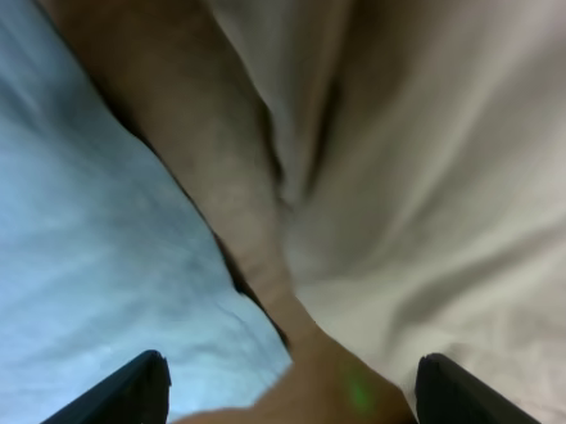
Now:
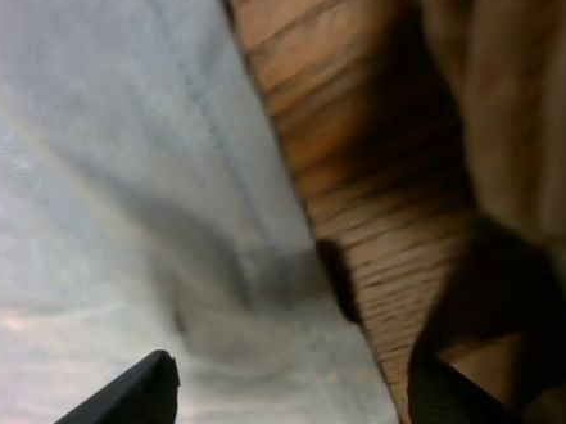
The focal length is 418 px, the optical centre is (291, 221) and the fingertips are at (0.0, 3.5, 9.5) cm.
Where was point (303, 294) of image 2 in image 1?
[85, 109]
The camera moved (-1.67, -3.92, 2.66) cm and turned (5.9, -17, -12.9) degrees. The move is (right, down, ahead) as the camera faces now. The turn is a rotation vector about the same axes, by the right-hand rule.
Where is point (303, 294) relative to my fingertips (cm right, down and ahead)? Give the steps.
Match in image 1: (85, 109)
Lens distortion: small
Without the rotation = (85, 109) rotated by (-5.9, 17, 12.9) degrees = (247, 136)
Shift in y = 136 - 294 = -158 px
Pixels from centre = 136 - 221 = -85 px
Depth = (focal length * move down - pixels from centre * move ahead) / shift = (418 * (-3.92) - (-85) * 2.66) / (-158) = (-1638.56 - (-226.1)) / (-158) = -1412.46 / (-158) = 8.9 cm
Right of the camera = (x - centre x) * depth / focal length = (303 - 291) * 8.9 / 418 = 0.3 cm
Down from the camera = (y - centre y) * depth / focal length = (294 - 221) * 8.9 / 418 = 1.6 cm
Offset = (right, down, depth) - fingertips = (0.3, 1.6, 8.9) - (0.0, 3.5, 9.5) = (0.3, -1.9, -0.6) cm
Between the fingers? no
